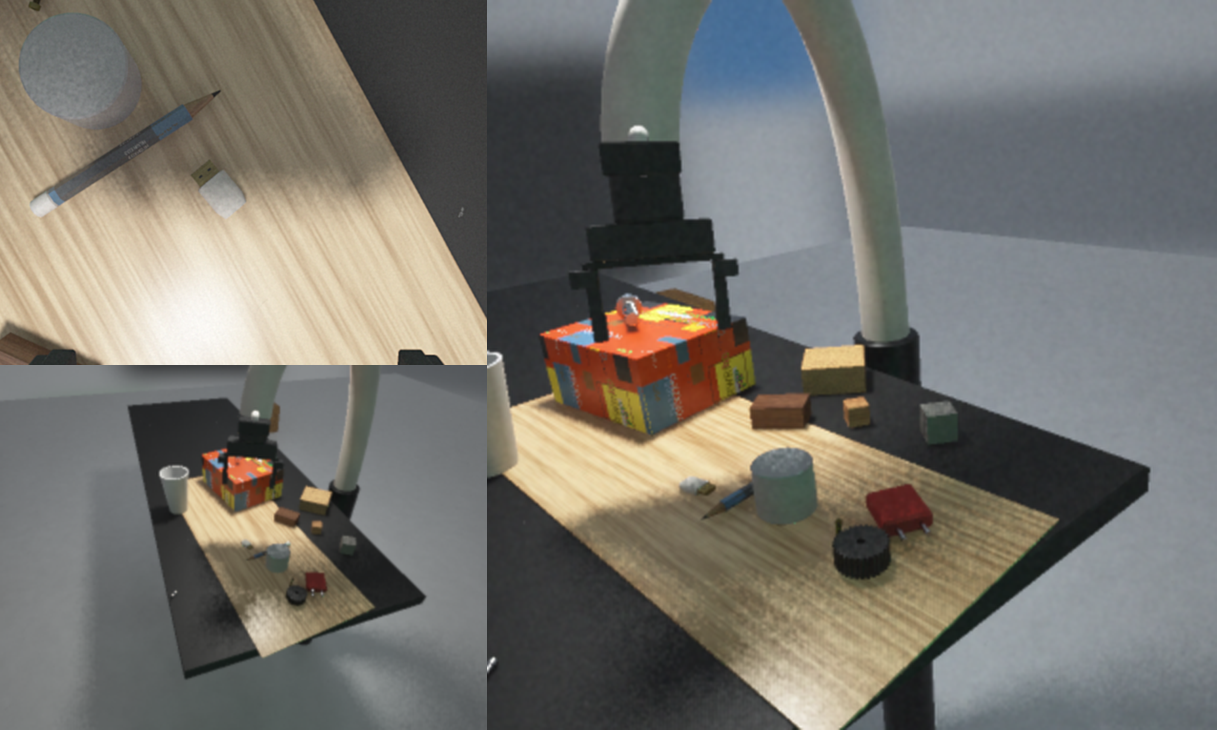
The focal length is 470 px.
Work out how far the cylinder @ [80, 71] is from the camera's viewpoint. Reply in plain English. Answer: The camera's distance to the cylinder @ [80, 71] comes out to 22.1 centimeters.
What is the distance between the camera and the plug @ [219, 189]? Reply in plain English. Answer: The estimated depth of the plug @ [219, 189] from the camera is 26.0 centimeters.
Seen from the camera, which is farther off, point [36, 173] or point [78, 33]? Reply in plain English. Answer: Ranking point [36, 173] and point [78, 33] by depth, the farther comes out as point [36, 173].
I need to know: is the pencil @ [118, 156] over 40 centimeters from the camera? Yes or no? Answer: No
